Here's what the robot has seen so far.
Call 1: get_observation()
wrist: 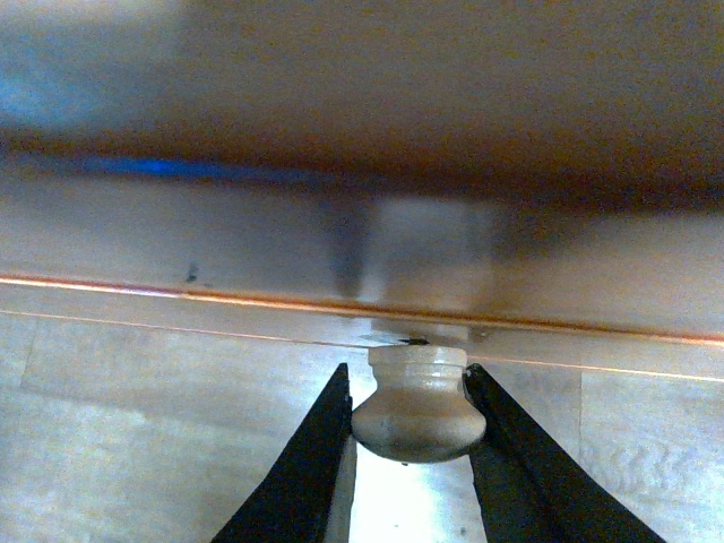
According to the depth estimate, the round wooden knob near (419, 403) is 3.2 inches from the camera.
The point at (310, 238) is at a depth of 2.4 inches.
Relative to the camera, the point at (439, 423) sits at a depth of 3.1 inches.
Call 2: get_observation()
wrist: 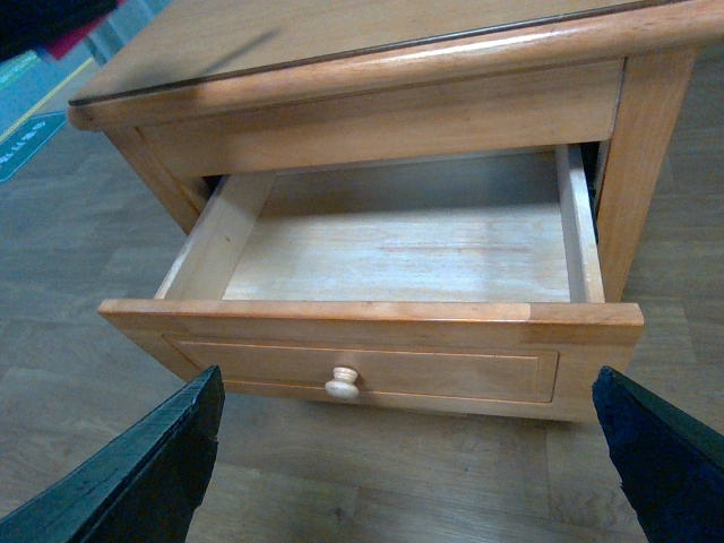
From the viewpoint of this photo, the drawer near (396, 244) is 18.1 inches away.
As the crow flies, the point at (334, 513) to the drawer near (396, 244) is 15.1 inches.
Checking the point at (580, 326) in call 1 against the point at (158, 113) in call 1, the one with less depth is the point at (158, 113) in call 1.
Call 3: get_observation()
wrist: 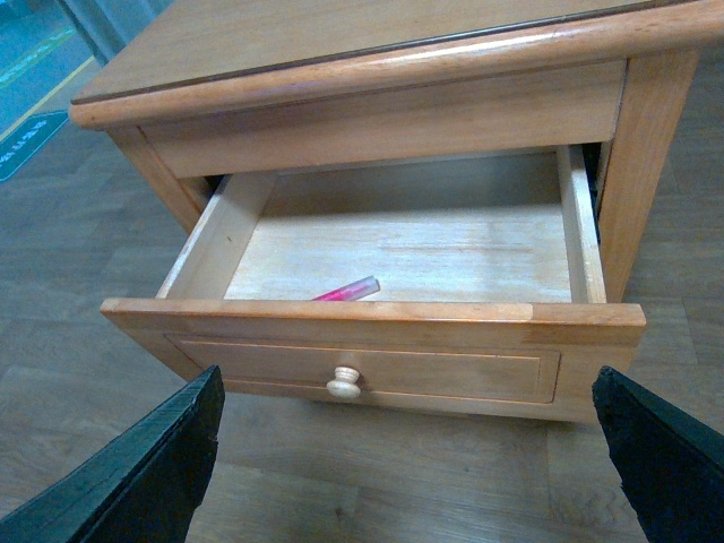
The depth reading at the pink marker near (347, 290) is 17.0 inches.
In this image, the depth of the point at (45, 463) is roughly 30.7 inches.
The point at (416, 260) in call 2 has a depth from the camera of 17.3 inches.
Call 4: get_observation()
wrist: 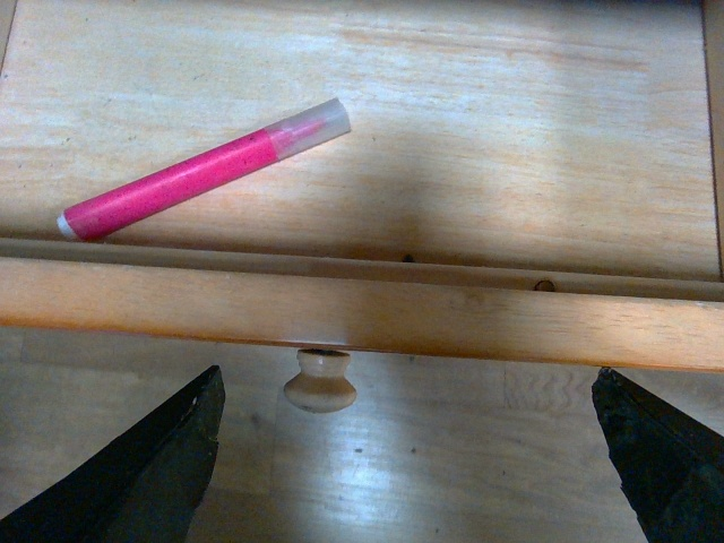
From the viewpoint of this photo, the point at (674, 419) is 3.0 inches away.
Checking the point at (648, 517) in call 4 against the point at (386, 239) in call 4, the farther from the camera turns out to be the point at (386, 239) in call 4.
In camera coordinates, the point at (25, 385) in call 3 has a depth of 35.6 inches.
